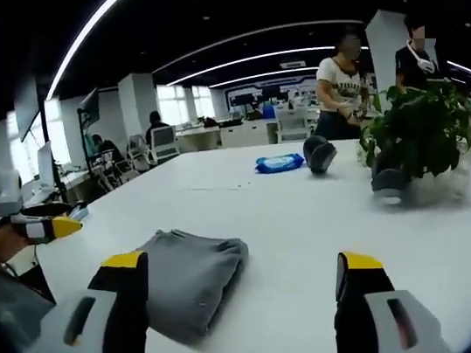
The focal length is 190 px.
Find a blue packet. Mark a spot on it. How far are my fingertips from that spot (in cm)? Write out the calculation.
Where the fingertips would meet: pixel (251, 248), depth ≈ 12.8 cm
Blue packet: pixel (292, 161), depth ≈ 66.1 cm
Forward = object depth - fingertip depth = 66.1 - 12.8 = 53.3 cm
Right of the fingertips ≈ 19.5 cm
Down from the fingertips ≈ -9.8 cm
Straight-line distance = √(forward² + right² + down²) = √(53.3² + 19.5² + (-9.8)²) = 57.6 cm
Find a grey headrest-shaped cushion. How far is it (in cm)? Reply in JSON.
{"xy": [319, 152], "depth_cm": 51.9}
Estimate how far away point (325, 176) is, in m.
0.541
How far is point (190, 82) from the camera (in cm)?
600.1
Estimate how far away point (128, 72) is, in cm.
395.8
